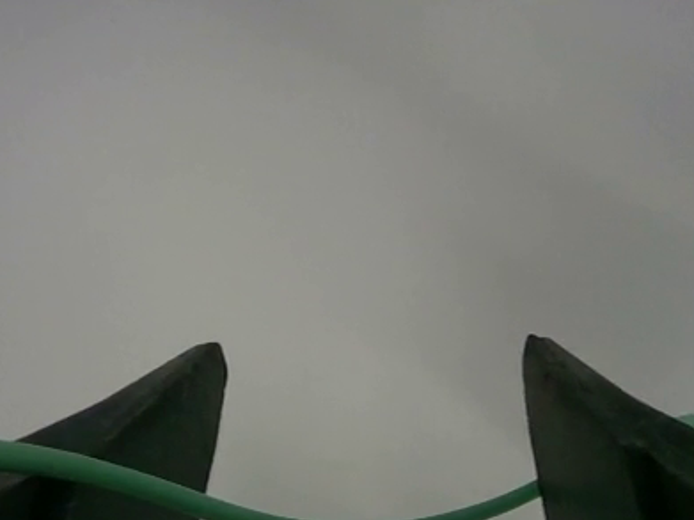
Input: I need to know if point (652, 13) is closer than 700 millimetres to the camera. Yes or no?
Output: yes
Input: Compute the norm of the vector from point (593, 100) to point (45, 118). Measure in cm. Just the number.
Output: 32.1
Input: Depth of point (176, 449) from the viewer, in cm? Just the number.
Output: 11.8
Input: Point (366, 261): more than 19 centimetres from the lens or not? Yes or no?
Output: yes
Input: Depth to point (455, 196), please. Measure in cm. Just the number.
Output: 29.9
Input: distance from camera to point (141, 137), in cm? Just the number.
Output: 39.4
